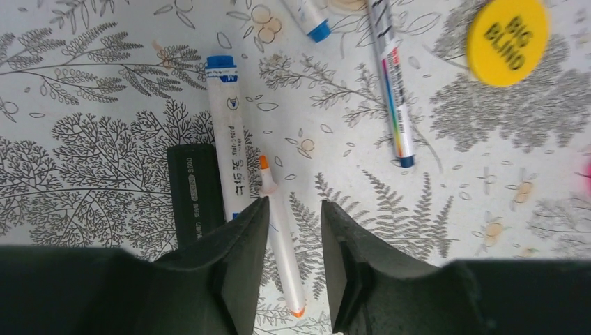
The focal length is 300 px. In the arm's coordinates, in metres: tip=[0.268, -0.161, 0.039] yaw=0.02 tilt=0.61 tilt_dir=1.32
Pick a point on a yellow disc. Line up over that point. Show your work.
Yellow disc: pixel (507, 33)
Where the gripper would land: (283, 187)
Gap right in the image: about 0.128 m
Gap up in the image: about 0.087 m
Image right, in the arm's axes = (cos(yaw), sin(yaw)) = (cos(0.02), sin(0.02)) = (1.000, 0.020)
Image up, in the arm's axes = (-sin(yaw), cos(yaw)) = (-0.020, 1.000)
Move = gap right * image right + gap up * image up = 0.128 * (1.000, 0.020) + 0.087 * (-0.020, 1.000) = (0.126, 0.090) m
New position = tip + move = (0.268, -0.161) + (0.126, 0.090) = (0.394, -0.071) m
Distance to move = sqrt(0.126^2 + 0.090^2) = 0.155 m
Lined up before the move (within 0.02 m)? 0.155 >= 0.02, so no
